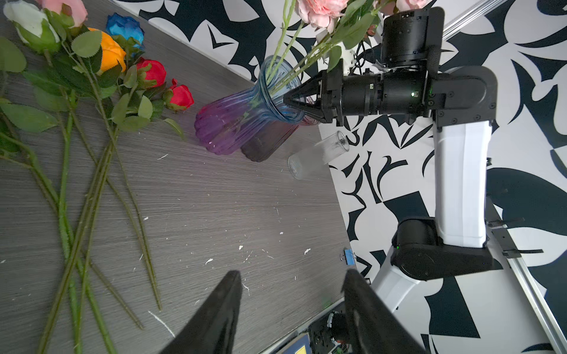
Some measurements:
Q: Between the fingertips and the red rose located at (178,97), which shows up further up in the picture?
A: In the picture, the red rose located at (178,97) appears further up.
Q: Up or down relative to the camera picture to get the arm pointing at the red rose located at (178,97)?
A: Shift up.
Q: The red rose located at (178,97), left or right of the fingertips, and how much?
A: Estimate: 9.3 in left.
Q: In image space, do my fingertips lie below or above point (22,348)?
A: The fingertips appear above point (22,348) in the shot.
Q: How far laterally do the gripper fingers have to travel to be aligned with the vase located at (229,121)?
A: Around 4.4 in left.
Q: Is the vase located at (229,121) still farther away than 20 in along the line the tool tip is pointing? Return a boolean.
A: false
